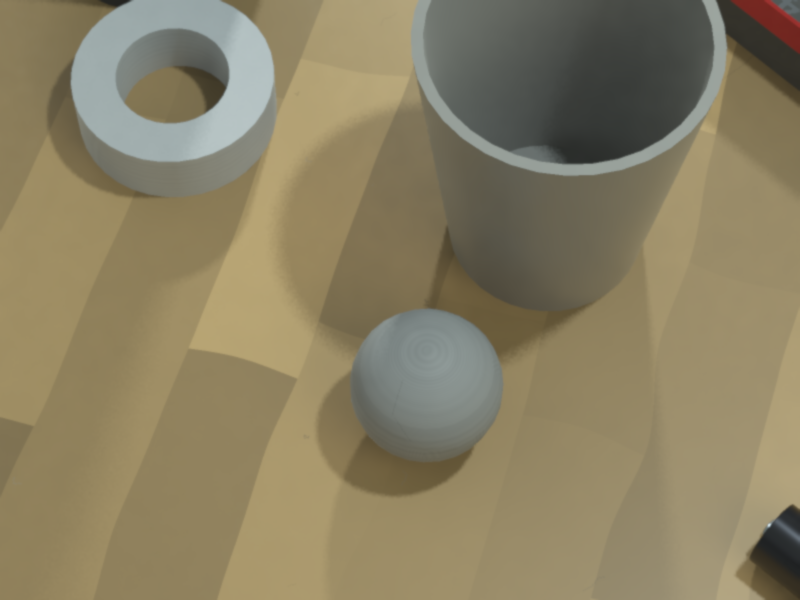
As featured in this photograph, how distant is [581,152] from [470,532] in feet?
0.388

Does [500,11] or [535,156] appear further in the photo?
[535,156]

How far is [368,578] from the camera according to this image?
0.575 metres

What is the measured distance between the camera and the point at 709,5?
1.801ft

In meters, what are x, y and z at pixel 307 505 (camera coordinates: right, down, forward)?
(-0.024, 0.054, 0.585)

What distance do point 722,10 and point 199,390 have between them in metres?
0.189

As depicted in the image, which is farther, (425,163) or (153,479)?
(425,163)

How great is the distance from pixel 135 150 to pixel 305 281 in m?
0.059

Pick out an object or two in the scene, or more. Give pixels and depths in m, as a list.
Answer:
- ball (426, 385): 0.559 m

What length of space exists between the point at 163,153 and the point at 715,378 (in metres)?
0.163

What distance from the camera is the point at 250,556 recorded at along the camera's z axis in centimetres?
57.8

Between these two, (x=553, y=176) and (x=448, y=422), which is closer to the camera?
(x=553, y=176)

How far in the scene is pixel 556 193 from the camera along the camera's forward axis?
53.6cm

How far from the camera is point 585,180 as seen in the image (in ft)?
1.735

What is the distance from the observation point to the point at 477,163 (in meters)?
0.538

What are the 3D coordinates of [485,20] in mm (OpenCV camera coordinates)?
(22, -73, 581)

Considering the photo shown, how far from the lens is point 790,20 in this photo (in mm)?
624

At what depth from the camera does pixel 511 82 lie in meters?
0.607
